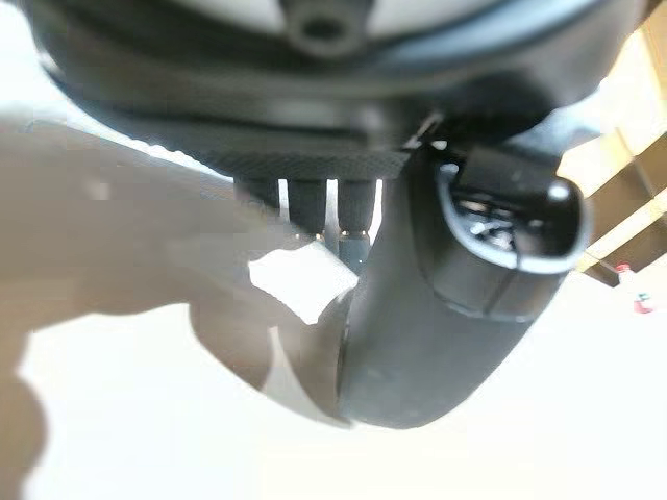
[request] What's the z-distance of point (342, 388) from the camera (m)?
[reply] 0.088 metres.
[request] depth of point (83, 314)
Give it in m.
[reply] 0.092 metres.
[request] Compute the depth of point (45, 335) in camera coordinates. Give it in m.
[reply] 0.086 metres.
[request] Point (82, 314) is how far from the camera (m)?
[reply] 0.092 metres.
[request] Check if point (391, 266) is closer to camera than point (172, 259). (Y/N)
[reply] Y.
[request] Checking: how far is point (204, 255) from my camera right now (m)?
[reply] 0.114 metres.
